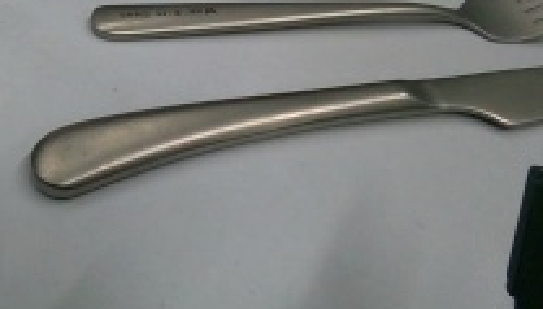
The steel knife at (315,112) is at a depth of 0.164 meters.
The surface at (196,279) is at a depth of 0.129 meters.
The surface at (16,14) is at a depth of 0.160 meters.
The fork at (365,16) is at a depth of 0.197 meters.
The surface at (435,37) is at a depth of 0.205 meters.
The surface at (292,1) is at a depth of 0.197 meters.
